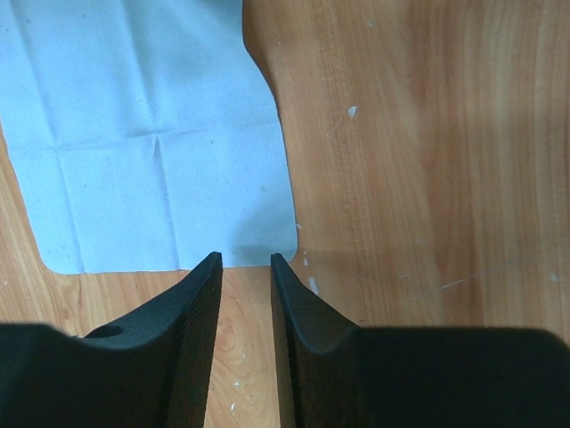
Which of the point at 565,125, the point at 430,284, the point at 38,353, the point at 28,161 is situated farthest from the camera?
the point at 28,161

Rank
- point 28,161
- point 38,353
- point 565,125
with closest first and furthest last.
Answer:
1. point 38,353
2. point 565,125
3. point 28,161

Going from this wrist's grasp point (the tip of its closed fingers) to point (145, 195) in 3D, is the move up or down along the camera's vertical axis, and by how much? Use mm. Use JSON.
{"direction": "up", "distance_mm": 27}

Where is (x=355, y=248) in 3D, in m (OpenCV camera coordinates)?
(0.027, 0.013, 0.150)

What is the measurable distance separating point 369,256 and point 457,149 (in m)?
0.049

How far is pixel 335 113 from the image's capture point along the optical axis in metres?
0.138

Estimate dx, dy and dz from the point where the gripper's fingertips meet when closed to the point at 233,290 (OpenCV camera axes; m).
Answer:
(-0.007, 0.015, 0.019)

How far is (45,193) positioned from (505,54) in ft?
0.647

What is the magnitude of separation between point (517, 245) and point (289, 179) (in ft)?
0.270

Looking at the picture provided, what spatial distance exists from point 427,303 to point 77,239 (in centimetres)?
16.1

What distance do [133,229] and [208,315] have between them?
3.10 inches

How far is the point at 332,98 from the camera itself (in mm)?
137

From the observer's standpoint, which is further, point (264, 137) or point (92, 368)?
point (264, 137)

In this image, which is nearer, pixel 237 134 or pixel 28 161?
pixel 237 134

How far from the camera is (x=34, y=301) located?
0.659 feet

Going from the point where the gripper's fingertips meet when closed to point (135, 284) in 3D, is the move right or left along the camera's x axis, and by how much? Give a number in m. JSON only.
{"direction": "left", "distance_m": 0.056}

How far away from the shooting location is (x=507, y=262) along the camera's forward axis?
5.43 inches

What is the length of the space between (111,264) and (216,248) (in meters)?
0.058

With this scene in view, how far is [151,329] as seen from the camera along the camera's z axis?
75 mm

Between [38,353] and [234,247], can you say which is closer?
[38,353]

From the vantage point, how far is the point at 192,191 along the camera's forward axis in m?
0.160

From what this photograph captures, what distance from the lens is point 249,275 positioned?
164 millimetres

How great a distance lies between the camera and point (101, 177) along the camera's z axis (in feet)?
0.554

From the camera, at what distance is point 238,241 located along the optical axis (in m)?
0.161

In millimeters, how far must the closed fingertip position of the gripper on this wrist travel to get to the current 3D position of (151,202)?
52

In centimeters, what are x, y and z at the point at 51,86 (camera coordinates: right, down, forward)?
(-10.4, -5.6, 16.3)

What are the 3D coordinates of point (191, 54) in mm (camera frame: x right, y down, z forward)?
(-36, -61, 144)
